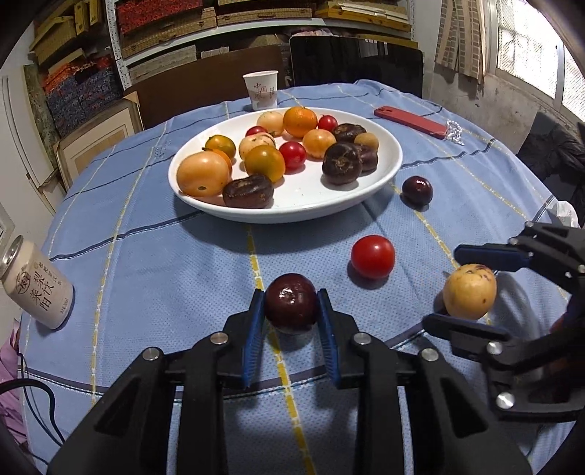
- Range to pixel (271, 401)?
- 10.2 centimeters
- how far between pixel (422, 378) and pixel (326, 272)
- 10.7 centimeters
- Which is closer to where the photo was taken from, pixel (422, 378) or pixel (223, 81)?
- pixel (422, 378)
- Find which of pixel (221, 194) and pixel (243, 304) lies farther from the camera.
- pixel (221, 194)
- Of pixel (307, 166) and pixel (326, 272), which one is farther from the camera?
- pixel (307, 166)
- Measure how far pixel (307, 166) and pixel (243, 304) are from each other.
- 15.9 centimeters
